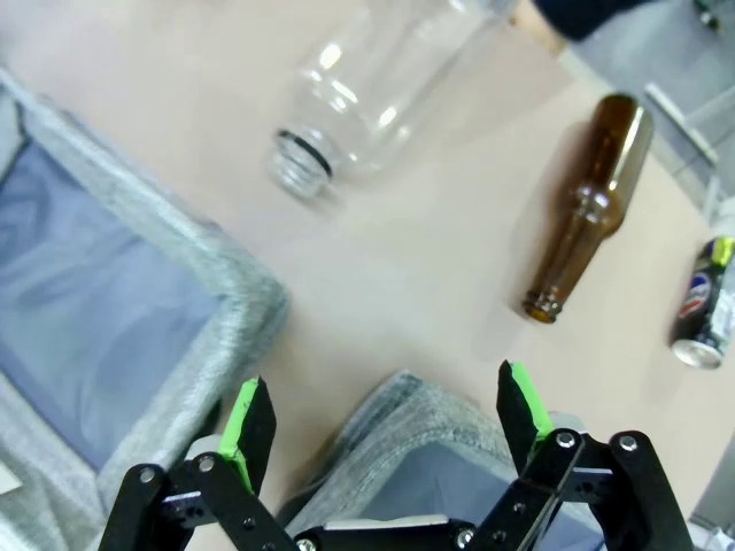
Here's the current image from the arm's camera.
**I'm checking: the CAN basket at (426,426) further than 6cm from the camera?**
Yes

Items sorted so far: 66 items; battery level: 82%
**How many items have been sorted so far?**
So far, 66 items have been sorted.

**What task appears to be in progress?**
Sorting containers into bins

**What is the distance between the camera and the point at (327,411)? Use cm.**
Roughly 24.7cm.

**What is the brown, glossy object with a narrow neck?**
A glass bottle

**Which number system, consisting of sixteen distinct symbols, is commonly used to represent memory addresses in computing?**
Hexadecimal

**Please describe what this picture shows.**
A robotic gripper with green-tipped fingers is positioned above a table holding a clear plastic bottle, a brown bottle, a dark can and two grey fabric bins.

